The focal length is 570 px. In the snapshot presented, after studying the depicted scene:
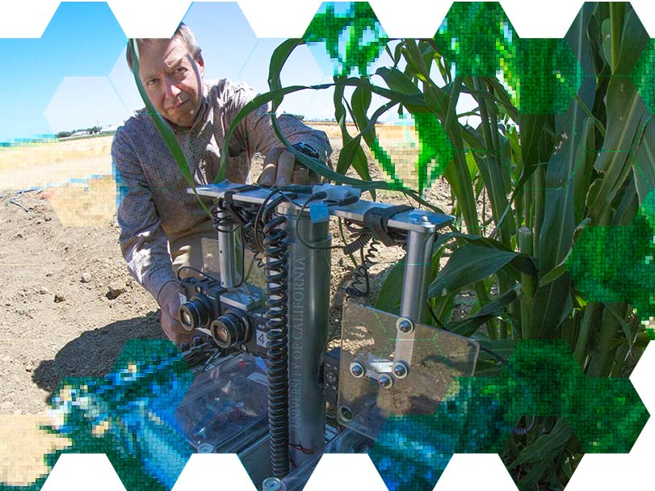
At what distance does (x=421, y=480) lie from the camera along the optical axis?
1.01m

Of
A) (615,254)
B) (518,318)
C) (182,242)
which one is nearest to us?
(615,254)

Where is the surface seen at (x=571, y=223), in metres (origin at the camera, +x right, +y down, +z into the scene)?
(0.42, -0.04, 0.97)

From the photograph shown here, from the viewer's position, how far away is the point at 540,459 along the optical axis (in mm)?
1061

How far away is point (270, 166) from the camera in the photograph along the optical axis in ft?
3.65

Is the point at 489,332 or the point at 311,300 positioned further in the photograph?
the point at 489,332

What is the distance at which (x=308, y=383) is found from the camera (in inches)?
40.9

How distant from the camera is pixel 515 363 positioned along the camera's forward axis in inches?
39.7

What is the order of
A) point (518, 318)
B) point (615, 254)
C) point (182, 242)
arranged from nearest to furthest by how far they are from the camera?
point (615, 254) < point (518, 318) < point (182, 242)

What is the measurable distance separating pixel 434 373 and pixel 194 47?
0.75 meters

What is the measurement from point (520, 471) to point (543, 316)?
36cm

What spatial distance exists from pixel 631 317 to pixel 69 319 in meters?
1.16

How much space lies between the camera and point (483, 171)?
1.07 metres

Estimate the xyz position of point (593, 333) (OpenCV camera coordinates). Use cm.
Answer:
(51, 17, 109)

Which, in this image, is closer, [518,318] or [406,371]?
[406,371]

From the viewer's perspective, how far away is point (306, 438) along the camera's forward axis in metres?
1.07

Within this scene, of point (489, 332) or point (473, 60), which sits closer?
point (473, 60)

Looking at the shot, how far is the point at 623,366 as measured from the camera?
118cm

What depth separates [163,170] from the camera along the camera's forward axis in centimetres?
132

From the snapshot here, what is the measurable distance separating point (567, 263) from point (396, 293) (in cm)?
30

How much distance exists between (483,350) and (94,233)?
836 millimetres

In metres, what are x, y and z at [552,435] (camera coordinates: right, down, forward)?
(0.40, 0.34, 1.02)

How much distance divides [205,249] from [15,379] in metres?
0.49
